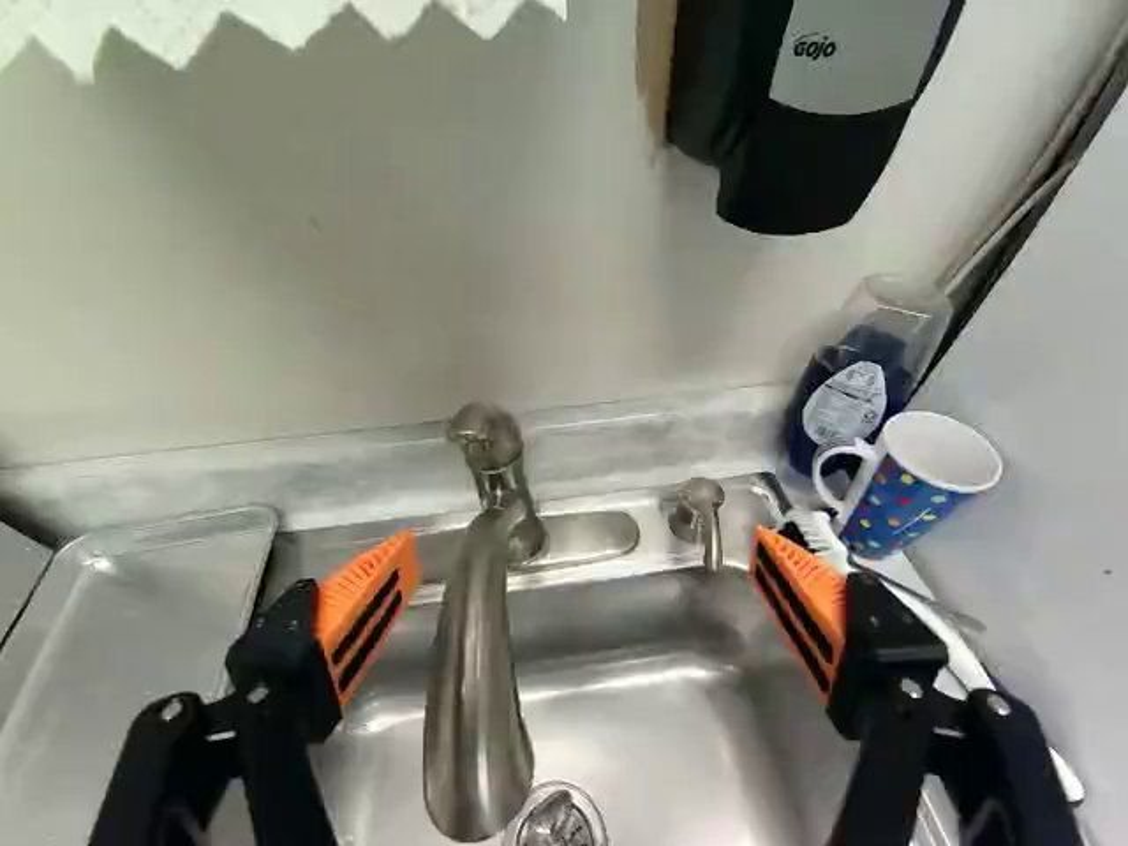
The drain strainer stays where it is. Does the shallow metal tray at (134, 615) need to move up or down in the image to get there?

down

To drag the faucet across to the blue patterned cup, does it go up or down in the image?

up

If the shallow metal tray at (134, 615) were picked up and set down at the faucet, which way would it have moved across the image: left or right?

right

